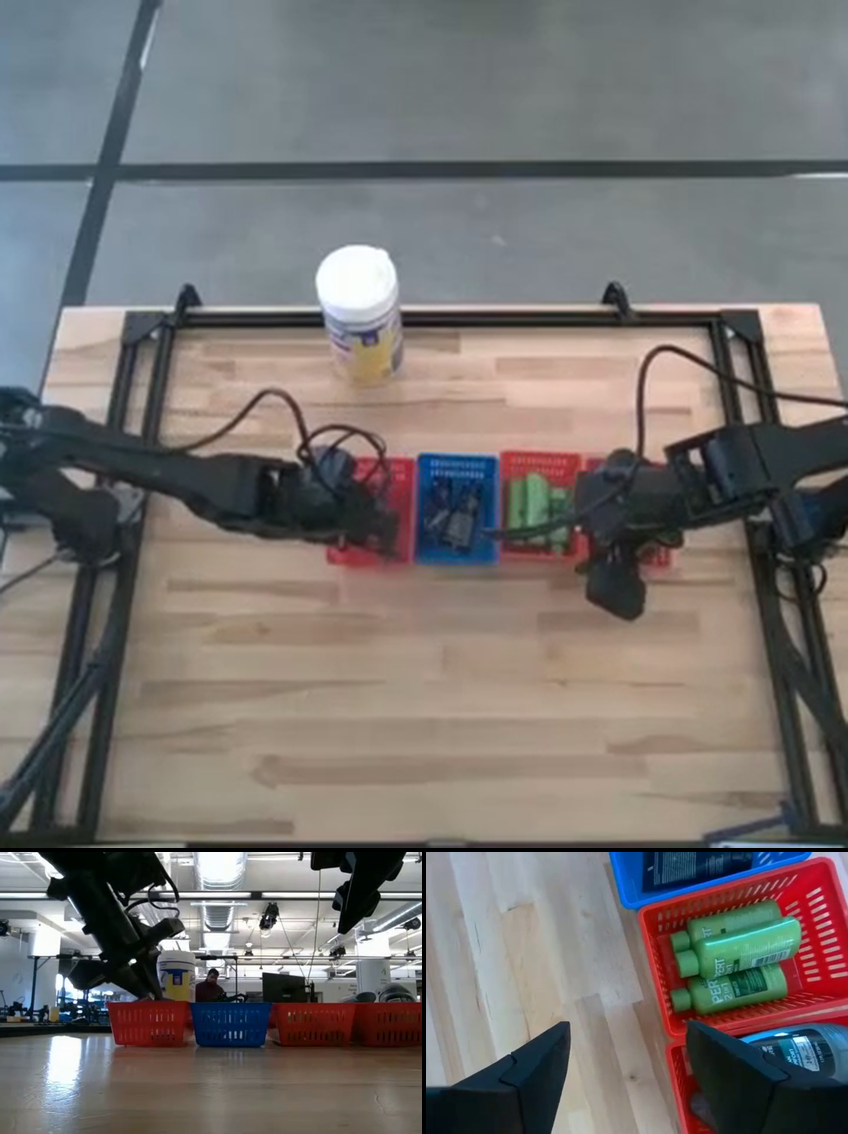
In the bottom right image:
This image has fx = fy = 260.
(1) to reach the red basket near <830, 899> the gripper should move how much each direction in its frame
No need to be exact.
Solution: Right: 162 mm, up: 54 mm, forward: 115 mm.
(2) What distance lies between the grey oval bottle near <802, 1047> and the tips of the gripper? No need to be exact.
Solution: 142 mm.
